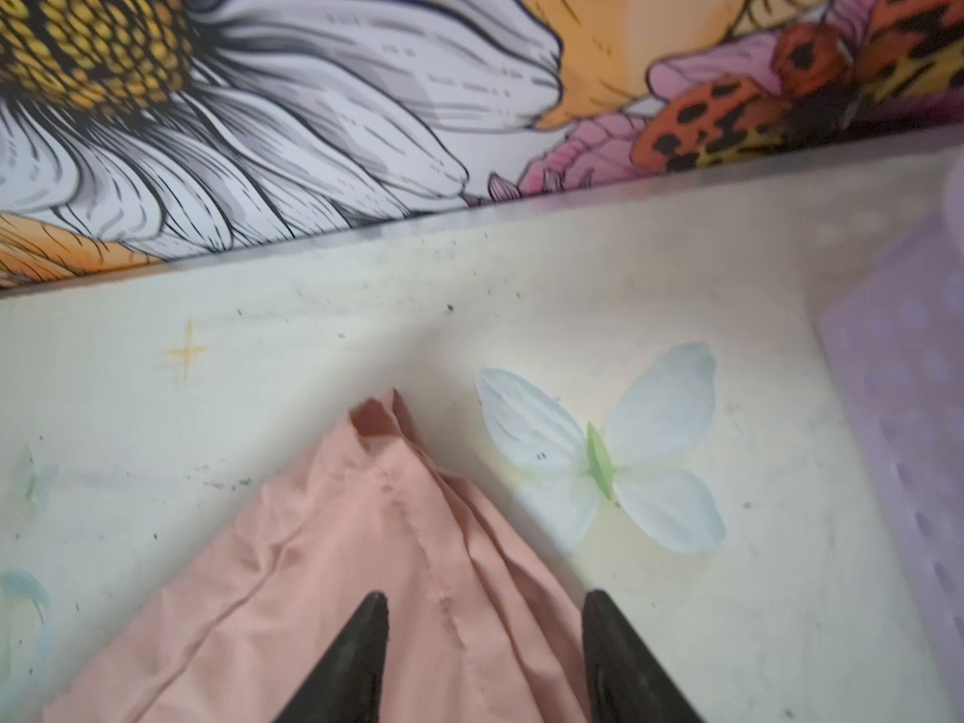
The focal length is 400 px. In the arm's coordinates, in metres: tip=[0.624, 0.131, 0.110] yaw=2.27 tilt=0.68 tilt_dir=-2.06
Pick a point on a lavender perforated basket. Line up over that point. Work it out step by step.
Lavender perforated basket: at (948, 340)
Where the gripper would land: (540, 536)
Gap right in the picture ≈ 0.116 m
Gap up in the picture ≈ 0.062 m
Picture right, in the arm's axes = (cos(yaw), sin(yaw)) = (cos(2.27), sin(2.27)) = (-0.644, 0.765)
Picture up, in the arm's axes = (-sin(yaw), cos(yaw)) = (-0.765, -0.644)
Move = gap right * picture right + gap up * picture up = 0.116 * (-0.644, 0.765) + 0.062 * (-0.765, -0.644) = (-0.122, 0.049) m
New position = tip + move = (0.624, 0.131) + (-0.122, 0.049) = (0.502, 0.180) m
Length of the move = sqrt((-0.122)^2 + 0.049^2) = 0.131 m
Lined up before the move (within 0.02 m)? 0.131 >= 0.02, so no
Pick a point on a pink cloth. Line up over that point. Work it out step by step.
Pink cloth: at (366, 520)
Where the gripper would land: (540, 536)
Gap right in the picture ≈ -0.072 m
Gap up in the picture ≈ 0.008 m
Picture right, in the arm's axes = (cos(yaw), sin(yaw)) = (cos(2.27), sin(2.27)) = (-0.644, 0.765)
Picture up, in the arm's axes = (-sin(yaw), cos(yaw)) = (-0.765, -0.644)
Move = gap right * picture right + gap up * picture up = -0.072 * (-0.644, 0.765) + 0.008 * (-0.765, -0.644) = (0.040, -0.060) m
New position = tip + move = (0.624, 0.131) + (0.040, -0.060) = (0.664, 0.071) m
Length of the move = sqrt(0.040^2 + (-0.060)^2) = 0.072 m
Lined up before the move (within 0.02 m)? 0.072 >= 0.02, so no
